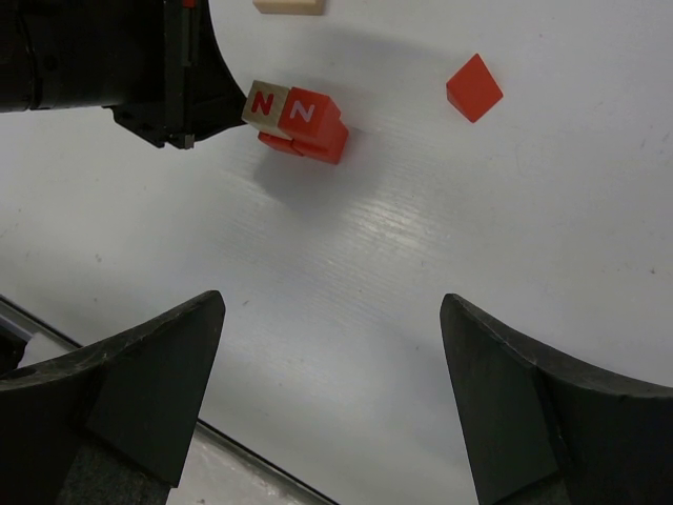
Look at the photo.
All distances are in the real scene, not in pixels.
Q: Please estimate how far the spot at pixel x=394, y=280 lies from the spot at pixel x=358, y=278.
A: 0.03m.
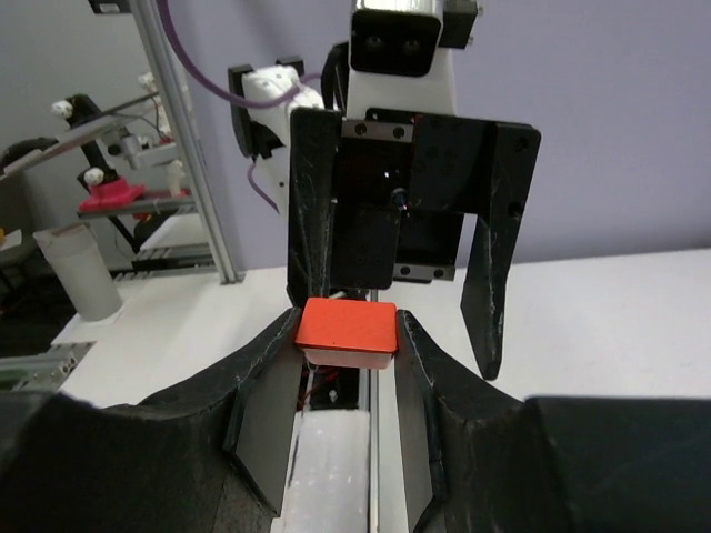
Q: Please estimate how far the spot at pixel x=166, y=121 lies from the spot at pixel x=296, y=178.
A: 0.84m.
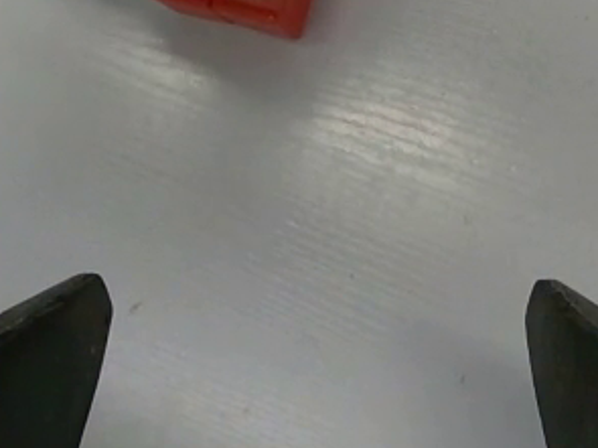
Q: Please estimate how far the spot at pixel x=564, y=325 lies from the spot at pixel x=479, y=351.
A: 0.19m.
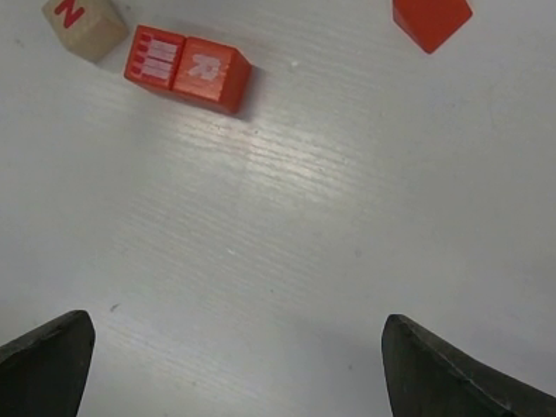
Q: Please estimate how far the spot at pixel x=404, y=47 lies from the spot at pixel x=220, y=16.
A: 0.11m.
